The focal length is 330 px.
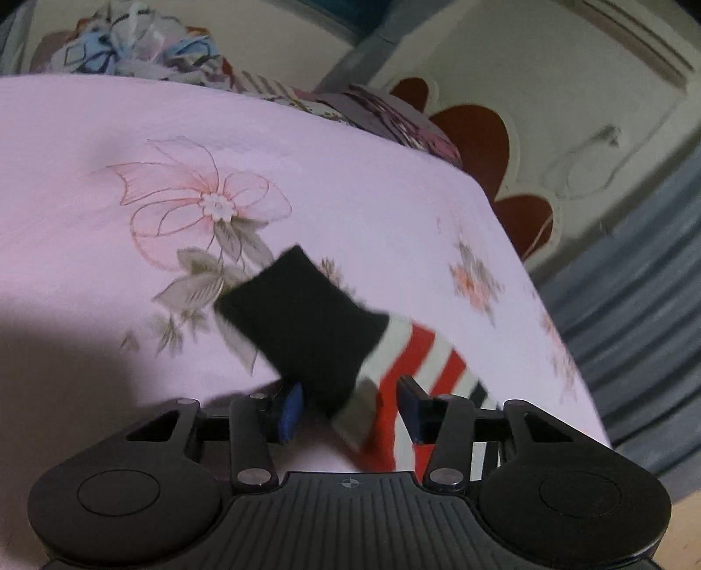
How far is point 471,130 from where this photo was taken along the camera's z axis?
61.48 inches

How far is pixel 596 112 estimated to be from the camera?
1.144 meters

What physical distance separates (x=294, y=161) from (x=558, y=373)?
1.250ft

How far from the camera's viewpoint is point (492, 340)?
262 mm

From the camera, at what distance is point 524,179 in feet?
4.711

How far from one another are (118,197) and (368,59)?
199.6 cm

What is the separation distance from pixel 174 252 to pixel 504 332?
0.285 m

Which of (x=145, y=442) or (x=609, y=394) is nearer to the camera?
(x=145, y=442)

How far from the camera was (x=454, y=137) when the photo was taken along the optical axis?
161.4cm

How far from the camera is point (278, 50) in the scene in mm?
1301

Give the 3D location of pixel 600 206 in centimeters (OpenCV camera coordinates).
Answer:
(120.3, -48.2, 122.9)

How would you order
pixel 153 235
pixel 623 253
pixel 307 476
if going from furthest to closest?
1. pixel 623 253
2. pixel 153 235
3. pixel 307 476

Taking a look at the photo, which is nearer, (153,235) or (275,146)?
(153,235)

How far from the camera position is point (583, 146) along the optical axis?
1236 millimetres

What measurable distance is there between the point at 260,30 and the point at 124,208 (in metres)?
1.717

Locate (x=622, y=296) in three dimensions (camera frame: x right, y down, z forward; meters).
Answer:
(1.239, -0.037, 1.145)

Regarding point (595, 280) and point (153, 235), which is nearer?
point (153, 235)

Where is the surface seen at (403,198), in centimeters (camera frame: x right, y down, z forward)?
(4.5, -10.0, 29.6)

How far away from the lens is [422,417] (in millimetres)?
107

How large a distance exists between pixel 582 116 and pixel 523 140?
0.393 m

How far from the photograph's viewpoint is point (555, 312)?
4.450 feet

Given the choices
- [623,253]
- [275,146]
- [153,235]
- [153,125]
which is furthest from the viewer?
[623,253]

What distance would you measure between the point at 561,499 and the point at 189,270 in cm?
13.6
